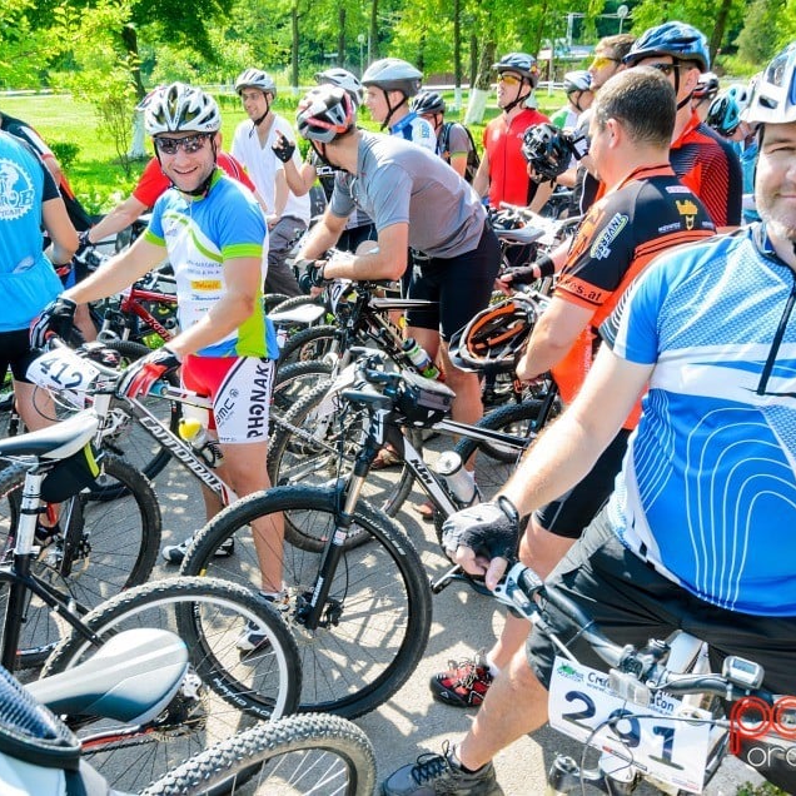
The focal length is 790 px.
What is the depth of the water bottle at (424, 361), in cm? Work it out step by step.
Opposite edges: (404, 339), (438, 379)
Actual size ≈ 28.3 cm
Size in the image = √((438 - 404)² + (379 - 339)²) = 52 px
Distance from the camera = focal length × actual size / size in the image = 790 × 28.3 / 52 = 429.9 cm
